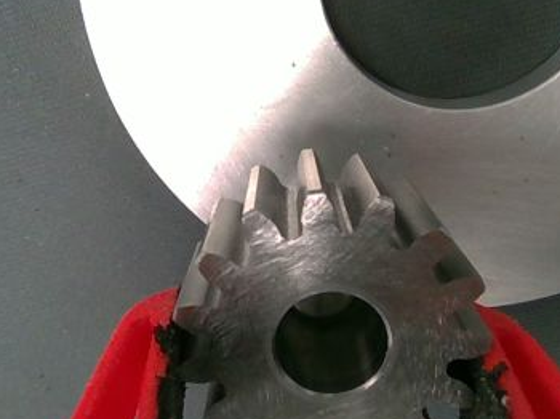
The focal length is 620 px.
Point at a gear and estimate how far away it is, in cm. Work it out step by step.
Position in the image: (319, 339)
Endpoints: (213, 218), (426, 414)
Size in the image = √((426 - 213)² + (414 - 218)²) = 289 px
Actual size ≈ 3.8 cm
Depth = focal length · actual size / size in the image = 620 · 3.8 / 289 = 8.2 cm
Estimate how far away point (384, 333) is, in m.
0.079
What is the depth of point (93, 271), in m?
0.137
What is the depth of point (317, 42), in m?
0.110
